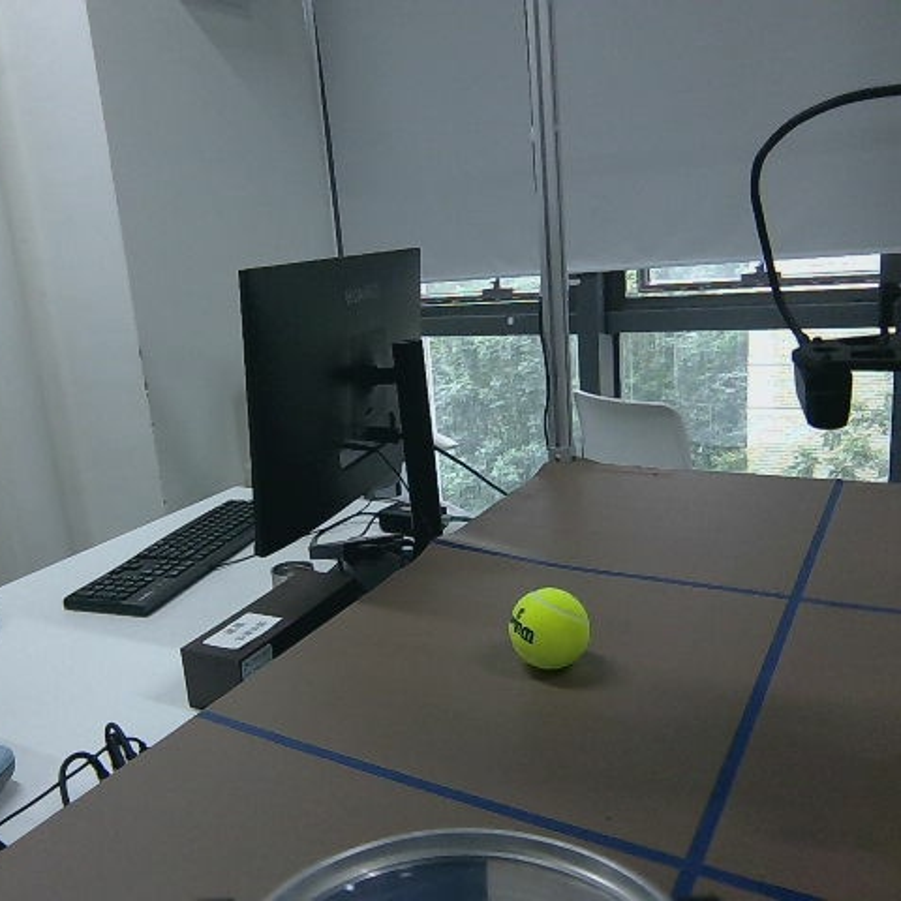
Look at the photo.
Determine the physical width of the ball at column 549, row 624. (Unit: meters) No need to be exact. 0.07
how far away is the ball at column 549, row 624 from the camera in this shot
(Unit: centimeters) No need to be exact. 72
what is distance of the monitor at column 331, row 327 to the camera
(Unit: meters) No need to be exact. 1.07
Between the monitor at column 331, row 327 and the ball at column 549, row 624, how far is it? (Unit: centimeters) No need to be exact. 50
